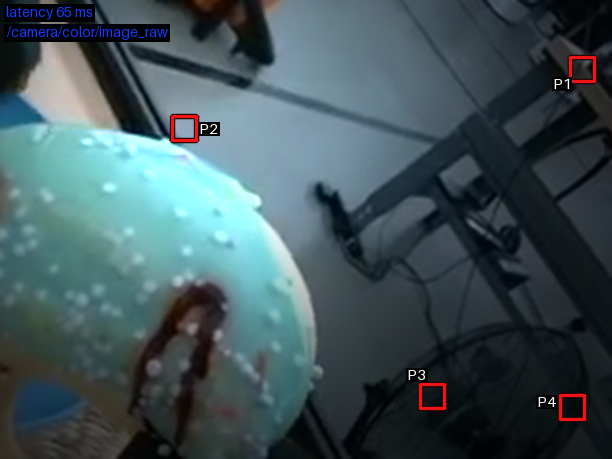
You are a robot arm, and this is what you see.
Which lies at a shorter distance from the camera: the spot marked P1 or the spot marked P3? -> The spot marked P3
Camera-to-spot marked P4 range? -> 1.99 m
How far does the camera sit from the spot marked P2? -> 2.48 m
